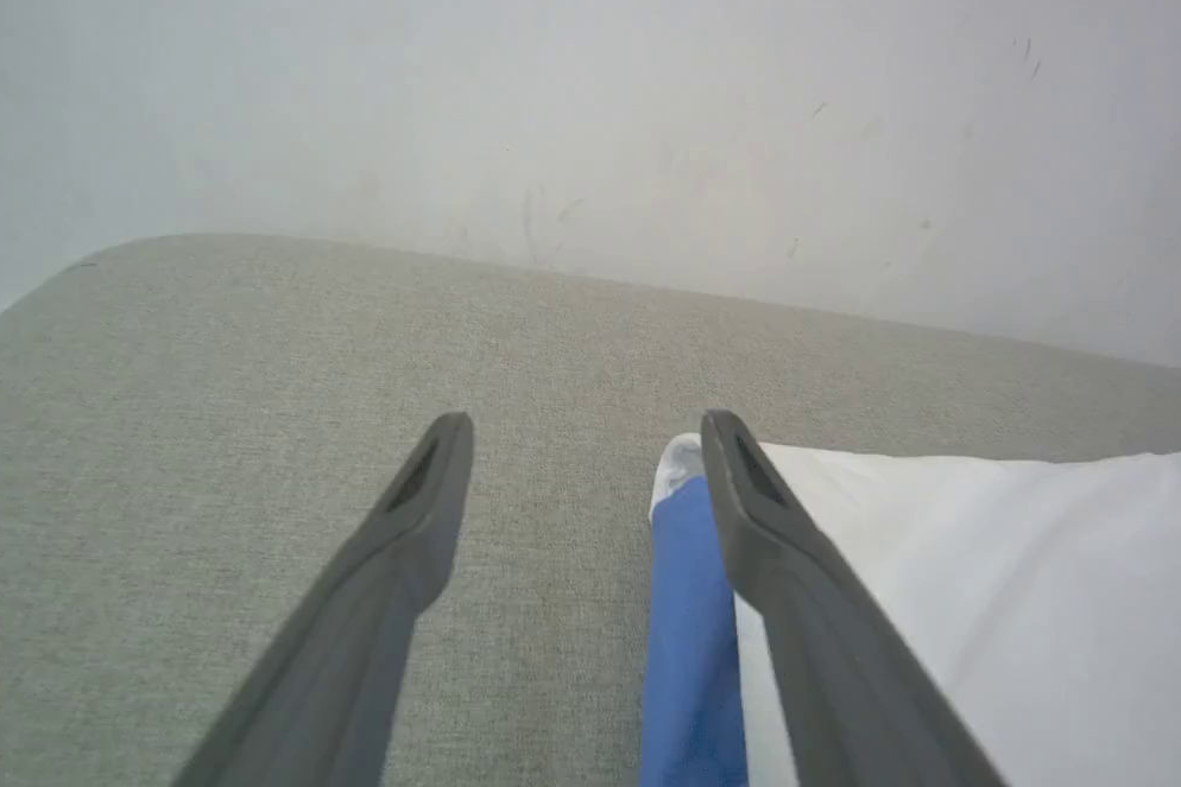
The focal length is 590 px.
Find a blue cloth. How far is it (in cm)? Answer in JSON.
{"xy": [694, 729], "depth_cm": 15.6}
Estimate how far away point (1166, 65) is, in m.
0.485
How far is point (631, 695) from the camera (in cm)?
17.7
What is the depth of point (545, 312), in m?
0.369
